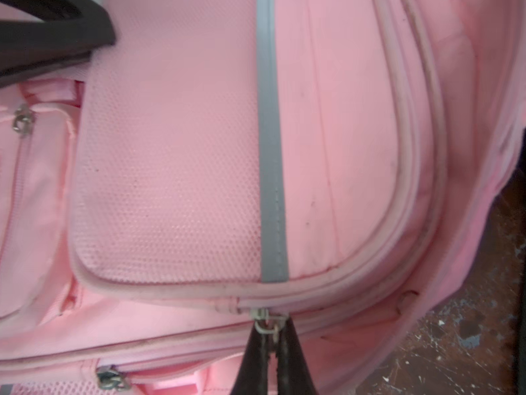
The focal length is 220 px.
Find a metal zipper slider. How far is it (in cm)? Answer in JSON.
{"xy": [25, 115], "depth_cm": 12.4}
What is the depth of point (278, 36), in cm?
9.8
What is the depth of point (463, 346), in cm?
18.1
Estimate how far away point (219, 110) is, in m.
0.096
